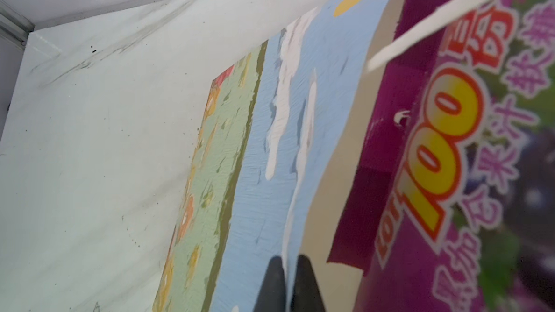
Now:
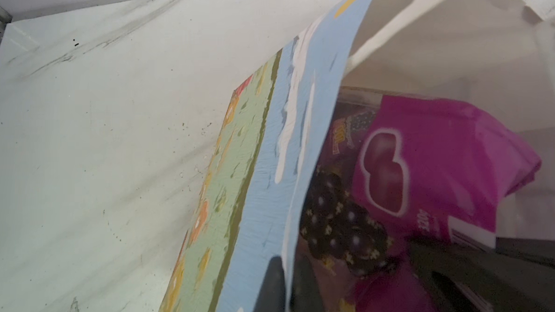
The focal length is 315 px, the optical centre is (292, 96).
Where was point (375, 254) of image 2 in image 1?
moved
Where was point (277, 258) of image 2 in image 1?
on the gripper
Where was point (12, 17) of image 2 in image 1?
[34, 26]
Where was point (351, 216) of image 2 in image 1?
moved
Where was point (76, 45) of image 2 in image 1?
[94, 52]
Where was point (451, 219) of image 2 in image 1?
moved
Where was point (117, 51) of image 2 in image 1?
[133, 56]
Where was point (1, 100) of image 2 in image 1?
[25, 108]
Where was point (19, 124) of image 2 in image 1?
[42, 130]
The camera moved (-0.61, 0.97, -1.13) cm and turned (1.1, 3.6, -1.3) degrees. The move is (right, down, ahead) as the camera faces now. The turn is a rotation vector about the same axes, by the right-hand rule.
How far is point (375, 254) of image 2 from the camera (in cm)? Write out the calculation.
Match in image 1: it moved, so can't triangulate
Depth by eye ≈ 15.3 cm
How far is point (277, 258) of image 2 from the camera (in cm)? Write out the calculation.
Match in image 1: it moves with the camera, so can't triangulate
Depth by eye ≈ 9.2 cm
